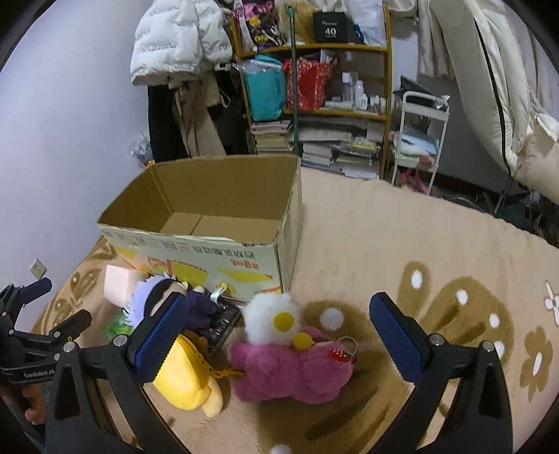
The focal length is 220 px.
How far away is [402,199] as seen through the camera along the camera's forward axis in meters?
0.357

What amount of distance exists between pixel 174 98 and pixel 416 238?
109.8 centimetres

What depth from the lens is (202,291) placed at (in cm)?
22.6

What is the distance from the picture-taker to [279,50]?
705 mm

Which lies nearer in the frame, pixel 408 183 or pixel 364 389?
pixel 364 389

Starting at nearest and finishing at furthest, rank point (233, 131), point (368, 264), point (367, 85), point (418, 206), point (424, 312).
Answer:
point (424, 312) → point (368, 264) → point (418, 206) → point (367, 85) → point (233, 131)

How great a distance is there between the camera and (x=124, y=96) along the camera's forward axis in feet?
2.544

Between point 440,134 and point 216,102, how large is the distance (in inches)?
45.20

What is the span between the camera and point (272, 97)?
83.7cm

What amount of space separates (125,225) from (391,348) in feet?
1.104

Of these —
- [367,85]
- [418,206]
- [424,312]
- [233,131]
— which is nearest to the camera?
[424,312]

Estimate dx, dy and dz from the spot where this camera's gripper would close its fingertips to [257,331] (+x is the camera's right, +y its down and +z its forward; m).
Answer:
(-0.019, 0.049, 0.041)

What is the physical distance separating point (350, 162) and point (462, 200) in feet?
2.421

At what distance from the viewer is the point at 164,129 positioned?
0.858 metres

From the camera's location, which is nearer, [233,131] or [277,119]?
[277,119]

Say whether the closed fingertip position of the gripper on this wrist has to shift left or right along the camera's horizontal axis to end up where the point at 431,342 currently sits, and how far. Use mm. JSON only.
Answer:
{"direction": "right", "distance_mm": 57}

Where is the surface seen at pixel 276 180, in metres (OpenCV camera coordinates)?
(-0.003, -0.068, 0.276)

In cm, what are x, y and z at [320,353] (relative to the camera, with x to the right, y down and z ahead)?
(3.5, 10.2, 15.7)

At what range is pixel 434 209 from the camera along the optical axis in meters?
0.329

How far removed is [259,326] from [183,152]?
1088mm

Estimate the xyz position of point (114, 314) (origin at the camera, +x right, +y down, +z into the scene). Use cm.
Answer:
(-24.8, 12.4, 23.7)

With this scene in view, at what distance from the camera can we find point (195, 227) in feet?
1.110

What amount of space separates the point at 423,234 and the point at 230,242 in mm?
296

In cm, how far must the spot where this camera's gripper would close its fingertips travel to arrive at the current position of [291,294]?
12.5

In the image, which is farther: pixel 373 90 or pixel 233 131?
pixel 233 131

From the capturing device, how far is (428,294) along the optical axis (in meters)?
0.217

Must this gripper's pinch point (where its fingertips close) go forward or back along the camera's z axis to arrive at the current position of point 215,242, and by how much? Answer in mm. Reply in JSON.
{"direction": "forward", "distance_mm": 37}
